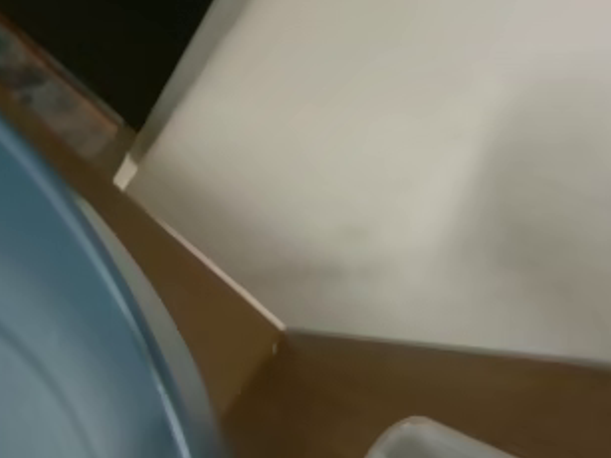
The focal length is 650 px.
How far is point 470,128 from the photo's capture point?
14.99 inches

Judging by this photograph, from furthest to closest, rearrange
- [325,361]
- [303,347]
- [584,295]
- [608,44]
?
[303,347] → [325,361] → [584,295] → [608,44]

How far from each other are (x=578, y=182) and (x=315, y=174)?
235mm

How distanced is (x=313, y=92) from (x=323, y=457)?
40.5 cm

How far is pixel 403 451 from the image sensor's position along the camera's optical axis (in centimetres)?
38.8

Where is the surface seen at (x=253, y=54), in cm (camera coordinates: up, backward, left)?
(12.3, -46.4, 3.8)

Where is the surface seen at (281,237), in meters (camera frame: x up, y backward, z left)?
(-0.011, -0.720, 0.028)

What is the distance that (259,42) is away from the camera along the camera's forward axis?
0.45 m

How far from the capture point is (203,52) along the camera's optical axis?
511mm

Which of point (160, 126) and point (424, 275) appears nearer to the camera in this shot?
point (424, 275)

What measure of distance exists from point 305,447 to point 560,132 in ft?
1.64

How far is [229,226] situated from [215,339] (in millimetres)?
332

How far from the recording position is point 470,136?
38.7 centimetres

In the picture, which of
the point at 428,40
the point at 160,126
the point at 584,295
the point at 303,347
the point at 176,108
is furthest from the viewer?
the point at 303,347

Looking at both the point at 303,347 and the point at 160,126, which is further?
the point at 303,347

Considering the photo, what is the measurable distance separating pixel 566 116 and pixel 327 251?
360 millimetres

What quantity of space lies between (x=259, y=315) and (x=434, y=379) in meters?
0.52

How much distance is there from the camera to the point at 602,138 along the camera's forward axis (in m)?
0.33

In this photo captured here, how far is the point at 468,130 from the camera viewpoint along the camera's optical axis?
0.38 metres

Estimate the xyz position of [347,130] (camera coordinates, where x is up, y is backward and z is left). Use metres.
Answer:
(0.069, -0.466, -0.028)

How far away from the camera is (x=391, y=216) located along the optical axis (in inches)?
20.49

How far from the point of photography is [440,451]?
0.38 metres

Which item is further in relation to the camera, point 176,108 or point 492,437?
point 176,108
